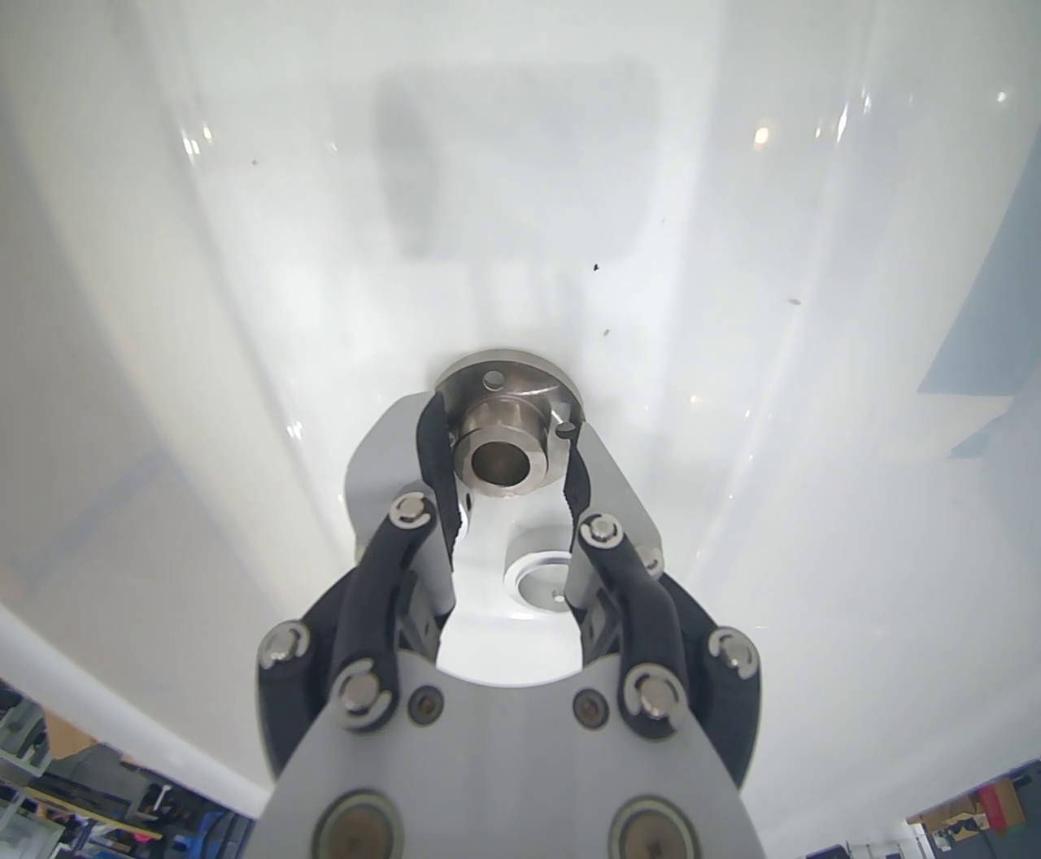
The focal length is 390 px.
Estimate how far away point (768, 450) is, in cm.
13.8
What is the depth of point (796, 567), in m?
0.17
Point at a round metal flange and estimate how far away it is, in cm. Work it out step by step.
Location: (507, 401)
Opposite edges: (497, 350), (532, 490)
Apparent span = sqrt((532 - 497)**2 + (490 - 350)**2) = 144 px
Real span ~ 4.6 cm
Depth = focal length * real span / apparent span = 390 * 4.6 / 144 = 12.5 cm
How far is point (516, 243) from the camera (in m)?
0.11
